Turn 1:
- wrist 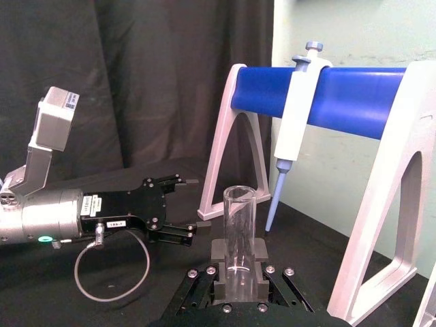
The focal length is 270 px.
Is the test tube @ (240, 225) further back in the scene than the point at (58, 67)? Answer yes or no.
no
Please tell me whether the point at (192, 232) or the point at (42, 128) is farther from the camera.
The point at (192, 232) is farther.
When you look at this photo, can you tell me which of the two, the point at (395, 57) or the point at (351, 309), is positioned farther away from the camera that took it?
Farther: the point at (395, 57)
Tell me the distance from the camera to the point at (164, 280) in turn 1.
The camera is 0.367 m from the point at (164, 280) in turn 1.
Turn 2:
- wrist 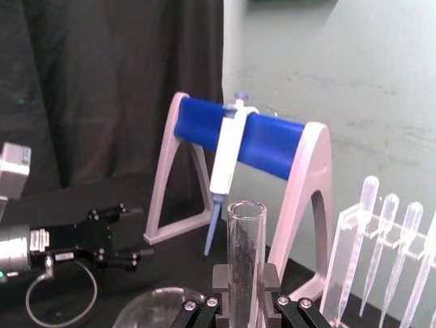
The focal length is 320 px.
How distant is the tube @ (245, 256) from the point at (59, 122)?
Roughly 0.758 m.
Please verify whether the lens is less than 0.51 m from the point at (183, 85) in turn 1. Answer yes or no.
no
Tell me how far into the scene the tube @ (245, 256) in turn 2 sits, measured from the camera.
I'd say 0.138 m.
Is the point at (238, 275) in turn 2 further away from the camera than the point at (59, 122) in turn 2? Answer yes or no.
no
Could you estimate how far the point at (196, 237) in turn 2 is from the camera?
Somewhere near 0.641 m.
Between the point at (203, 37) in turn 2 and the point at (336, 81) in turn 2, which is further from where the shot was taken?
I'd go with the point at (203, 37) in turn 2.
